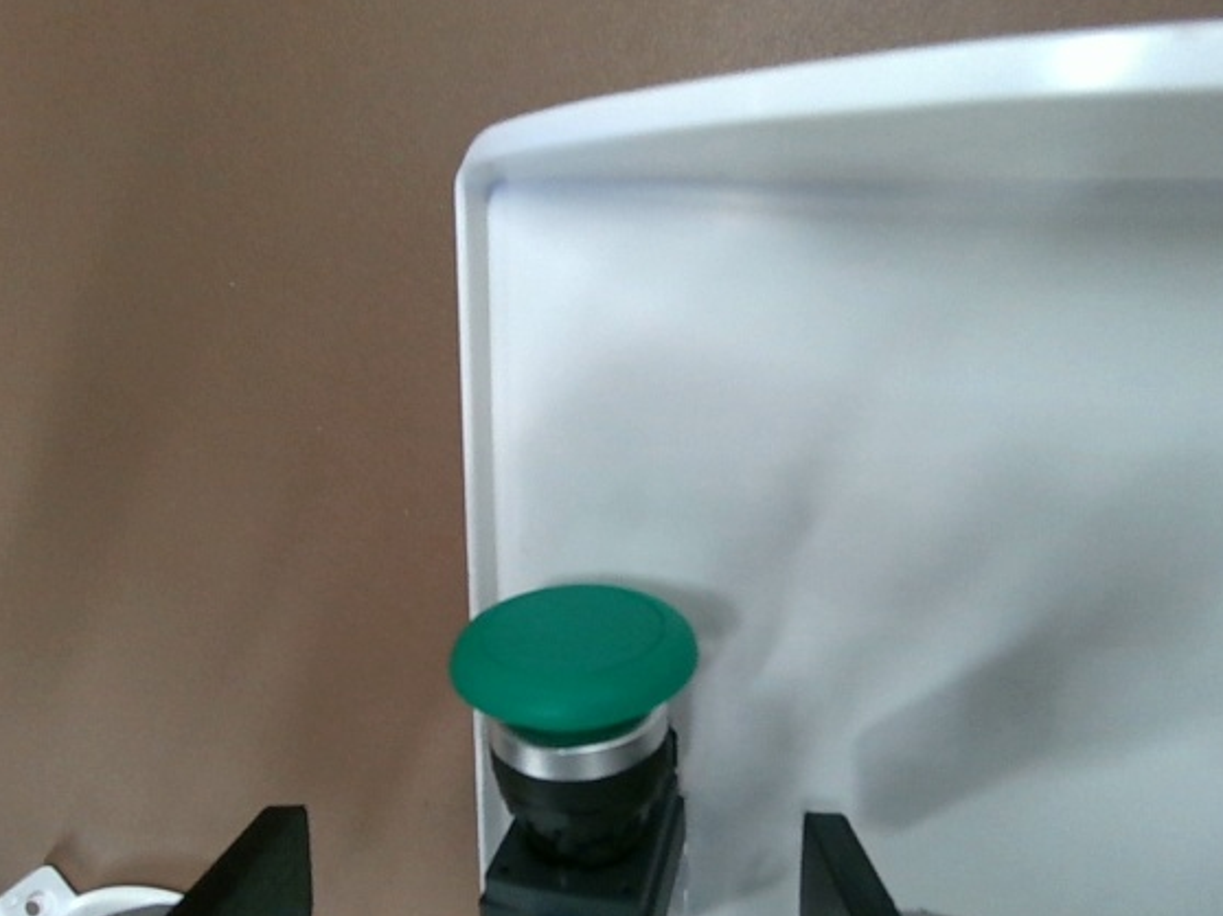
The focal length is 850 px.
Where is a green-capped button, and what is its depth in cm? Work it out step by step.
Pixel: (581, 658)
Edges: (450, 661), (695, 661)
Apparent size = 695 − 450 = 245 px
Real size ≈ 4.1 cm
Distance from the camera = focal length × real size / apparent size = 850 × 4.1 / 245 = 14.2 cm
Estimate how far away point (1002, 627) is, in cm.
16.8
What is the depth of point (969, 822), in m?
0.184
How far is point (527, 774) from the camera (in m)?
0.136
